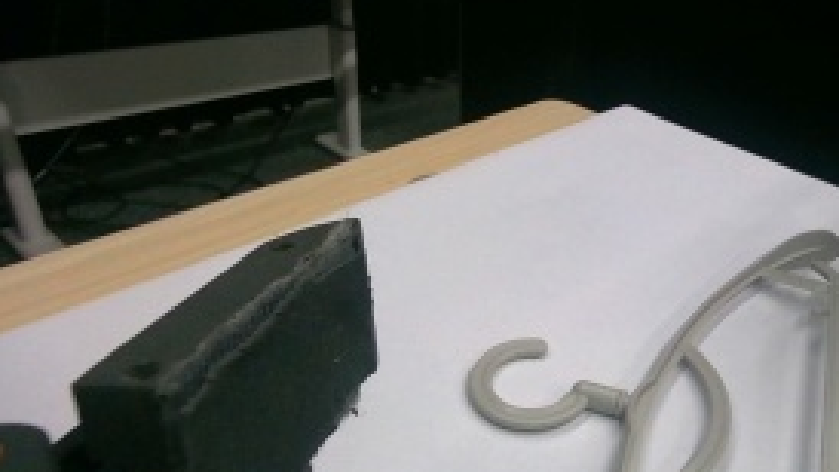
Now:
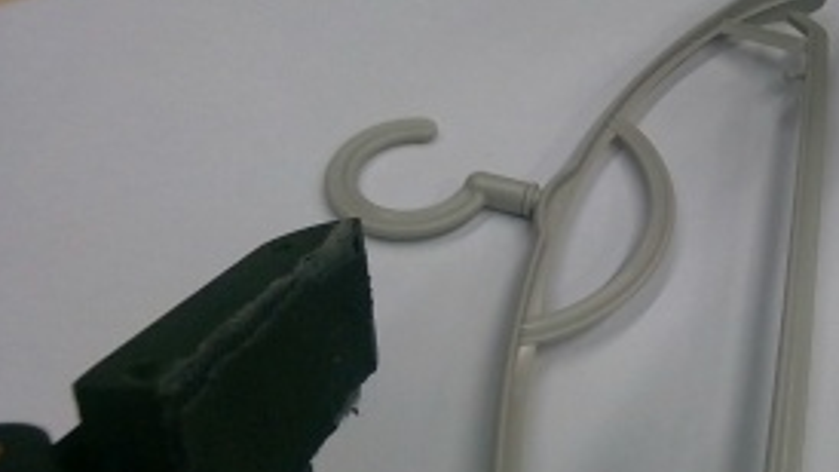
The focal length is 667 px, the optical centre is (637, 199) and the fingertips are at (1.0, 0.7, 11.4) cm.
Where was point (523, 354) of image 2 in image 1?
out of view
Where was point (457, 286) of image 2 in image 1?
[569, 469]
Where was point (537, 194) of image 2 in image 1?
[626, 399]
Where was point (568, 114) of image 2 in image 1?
[645, 338]
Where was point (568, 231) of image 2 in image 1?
[650, 428]
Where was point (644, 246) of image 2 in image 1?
[709, 441]
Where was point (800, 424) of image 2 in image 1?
out of view
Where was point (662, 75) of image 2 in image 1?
[716, 308]
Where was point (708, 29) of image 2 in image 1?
[750, 273]
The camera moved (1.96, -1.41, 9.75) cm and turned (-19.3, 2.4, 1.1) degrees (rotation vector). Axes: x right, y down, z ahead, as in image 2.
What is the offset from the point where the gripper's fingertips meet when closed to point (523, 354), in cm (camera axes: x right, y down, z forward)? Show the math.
In image 1: out of view, so can't triangulate
Estimated depth ≈ 22.1 cm
Right of the camera = (x - centre x) × depth / focal length = (523 - 637) × 22.1 / 667 = -3.8 cm
Down from the camera = (y - centre y) × depth / focal length = (354 - 199) × 22.1 / 667 = 5.1 cm
From the fingertips = (right, down, depth) - fingertips = (-3.8, 5.1, 22.1) - (1.0, 0.7, 11.4) = (-4.8, 4.4, 10.7) cm
Would the fingertips close on that exact spot? no
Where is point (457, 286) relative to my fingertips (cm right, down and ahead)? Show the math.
In image 1: (569, 469)
Lens distortion: small
Corrected for the turn = (569, 469) rotated by (19.3, -2.4, -1.1) degrees = (549, 233)
Parallax in x = 549 - 457 = 92 px
Pixels from centre = 549 - 637 = -88 px
Depth = (focal length × move right - pixels from centre × move ahead) / parallax = (667 × 1.96 - (-88) × 9.75) / 92 = (1307.32 - (-858)) / 92 = 2165.32 / 92 = 23.5 cm
Right of the camera = (x - centre x) × depth / focal length = (457 - 637) × 23.5 / 667 = -6.3 cm
Down from the camera = (y - centre y) × depth / focal length = (286 - 199) × 23.5 / 667 = 3.1 cm
From the fingertips = (right, down, depth) - fingertips = (-6.3, 3.1, 23.5) - (1.0, 0.7, 11.4) = (-7.3, 2.4, 12.1) cm
Would the fingertips close on that exact spot? no
